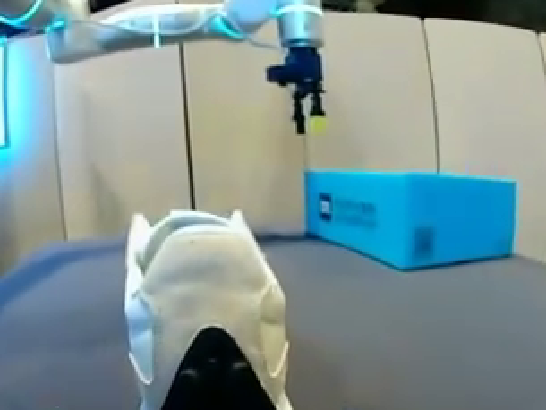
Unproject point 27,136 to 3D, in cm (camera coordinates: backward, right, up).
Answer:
(-174.5, -130.8, 44.5)

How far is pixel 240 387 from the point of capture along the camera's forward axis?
0.444 feet

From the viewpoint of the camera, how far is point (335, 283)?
47.7 centimetres

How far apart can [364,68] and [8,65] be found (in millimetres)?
1971

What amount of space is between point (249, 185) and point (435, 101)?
124.4cm

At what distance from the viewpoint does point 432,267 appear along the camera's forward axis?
548 mm

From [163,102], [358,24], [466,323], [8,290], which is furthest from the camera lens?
[358,24]

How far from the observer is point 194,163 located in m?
1.785

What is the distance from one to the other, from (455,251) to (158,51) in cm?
163.5

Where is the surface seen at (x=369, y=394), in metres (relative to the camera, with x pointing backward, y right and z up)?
(-0.226, 0.070, -0.123)

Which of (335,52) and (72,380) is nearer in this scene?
(72,380)

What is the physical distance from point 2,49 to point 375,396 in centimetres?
224.2

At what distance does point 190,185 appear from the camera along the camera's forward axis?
176.9 cm

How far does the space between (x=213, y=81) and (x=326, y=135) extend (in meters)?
0.698

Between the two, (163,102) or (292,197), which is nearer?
(163,102)

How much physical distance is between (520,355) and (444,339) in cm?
7.7

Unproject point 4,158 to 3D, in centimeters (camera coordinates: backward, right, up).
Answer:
(-166.8, -141.9, 33.1)

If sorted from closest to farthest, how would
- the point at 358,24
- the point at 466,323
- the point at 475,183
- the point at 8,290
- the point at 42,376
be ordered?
the point at 42,376
the point at 466,323
the point at 8,290
the point at 475,183
the point at 358,24

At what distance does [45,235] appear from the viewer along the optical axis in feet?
5.978

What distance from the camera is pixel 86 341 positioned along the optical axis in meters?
0.304

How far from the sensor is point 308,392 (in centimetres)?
23.0

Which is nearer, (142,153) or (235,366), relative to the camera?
(235,366)

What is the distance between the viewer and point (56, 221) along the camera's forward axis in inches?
73.41
